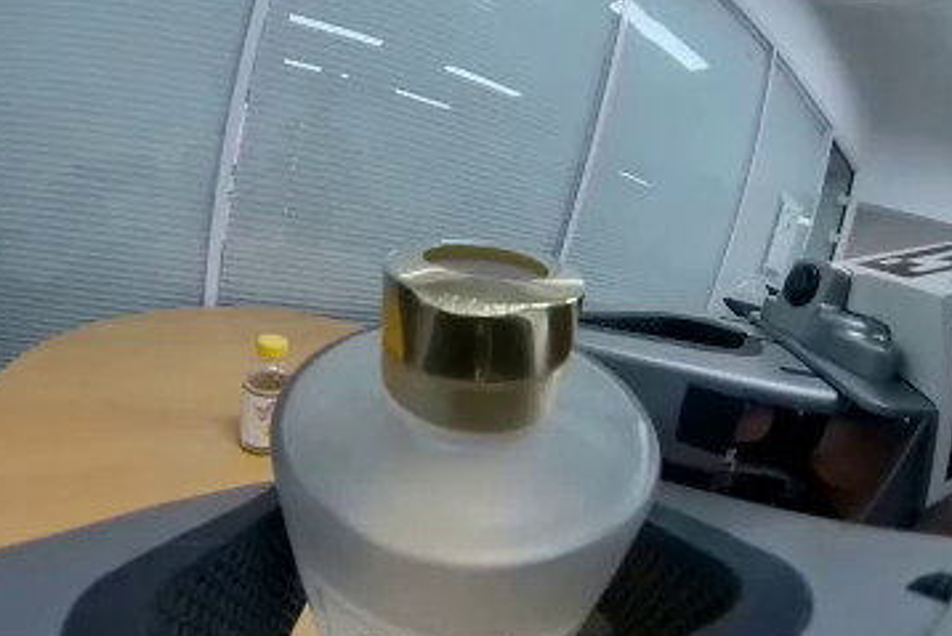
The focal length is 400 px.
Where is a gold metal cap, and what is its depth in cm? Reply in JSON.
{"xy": [479, 323], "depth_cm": 4.4}
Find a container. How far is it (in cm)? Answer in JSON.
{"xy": [466, 475], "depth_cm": 5.1}
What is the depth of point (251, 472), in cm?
47.7
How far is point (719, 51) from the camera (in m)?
1.455
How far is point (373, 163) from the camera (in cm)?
105.5
